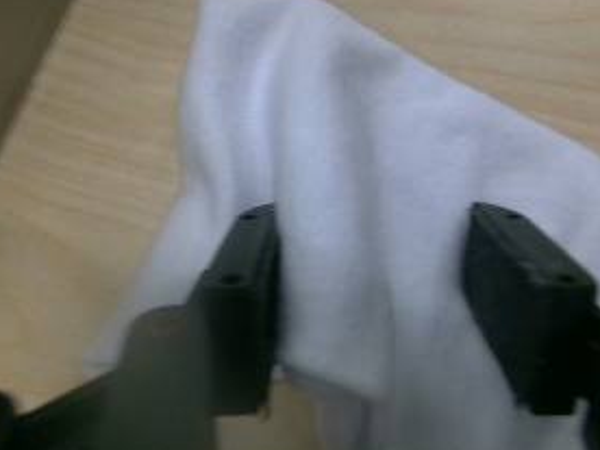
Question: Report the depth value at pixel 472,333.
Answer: about 3.5 in

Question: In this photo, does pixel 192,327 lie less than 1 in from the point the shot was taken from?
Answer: no

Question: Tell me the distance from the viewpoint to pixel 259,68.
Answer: about 3.9 in

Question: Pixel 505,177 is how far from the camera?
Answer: about 3.7 in

